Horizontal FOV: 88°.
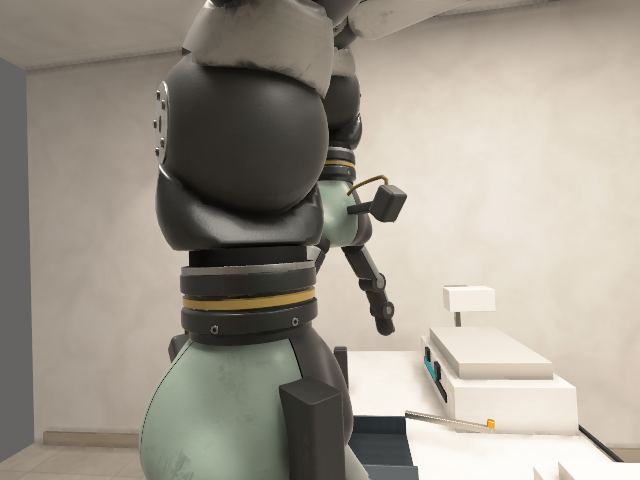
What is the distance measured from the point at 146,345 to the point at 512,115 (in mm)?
2886

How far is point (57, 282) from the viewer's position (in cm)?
244.5

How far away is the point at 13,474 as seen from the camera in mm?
2088

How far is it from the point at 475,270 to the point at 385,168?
859 millimetres

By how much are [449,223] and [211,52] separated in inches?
84.92

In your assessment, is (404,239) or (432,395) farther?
(404,239)

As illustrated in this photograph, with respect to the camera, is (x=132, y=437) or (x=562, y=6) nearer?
(x=562, y=6)

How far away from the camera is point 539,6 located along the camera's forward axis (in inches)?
80.59

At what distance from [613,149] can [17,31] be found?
12.330 feet

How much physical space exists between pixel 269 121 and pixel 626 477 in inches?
32.33

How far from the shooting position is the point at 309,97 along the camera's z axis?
0.13 m

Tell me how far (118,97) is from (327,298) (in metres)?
2.10

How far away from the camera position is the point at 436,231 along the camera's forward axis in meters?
2.10

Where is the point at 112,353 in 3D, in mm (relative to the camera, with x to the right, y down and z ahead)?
(-1495, 818, 2376)

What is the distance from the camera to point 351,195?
29.9cm

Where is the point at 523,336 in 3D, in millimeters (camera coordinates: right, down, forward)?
(1248, 592, 2021)

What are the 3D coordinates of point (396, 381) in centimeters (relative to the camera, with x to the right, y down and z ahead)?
(30.3, 56.0, 130.5)

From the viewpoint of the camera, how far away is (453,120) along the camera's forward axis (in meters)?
2.10

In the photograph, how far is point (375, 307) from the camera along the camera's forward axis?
35.5cm

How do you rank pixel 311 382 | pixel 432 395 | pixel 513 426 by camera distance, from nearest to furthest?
pixel 311 382 → pixel 513 426 → pixel 432 395

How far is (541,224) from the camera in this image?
6.629 ft

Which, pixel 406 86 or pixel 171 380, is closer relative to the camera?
pixel 171 380

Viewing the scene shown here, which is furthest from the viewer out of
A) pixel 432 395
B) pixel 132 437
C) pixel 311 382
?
pixel 132 437
